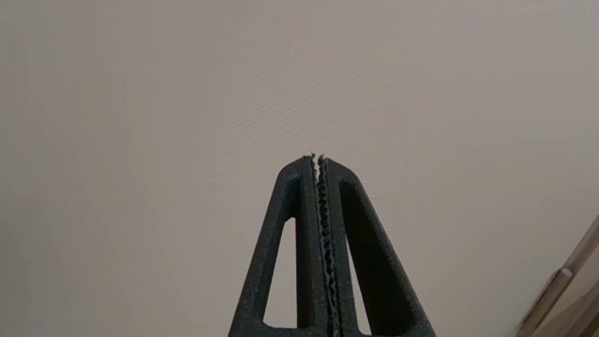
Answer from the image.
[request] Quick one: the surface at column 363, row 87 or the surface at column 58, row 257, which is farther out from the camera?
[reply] surface at column 58, row 257
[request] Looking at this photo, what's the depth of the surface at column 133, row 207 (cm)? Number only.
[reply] 49.9
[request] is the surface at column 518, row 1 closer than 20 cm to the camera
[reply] no
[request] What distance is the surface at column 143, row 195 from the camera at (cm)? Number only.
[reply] 49.1
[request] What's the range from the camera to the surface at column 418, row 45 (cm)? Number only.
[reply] 43.8
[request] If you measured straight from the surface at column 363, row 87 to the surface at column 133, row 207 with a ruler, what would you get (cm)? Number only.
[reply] 24.7
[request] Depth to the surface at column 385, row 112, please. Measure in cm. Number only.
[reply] 47.5
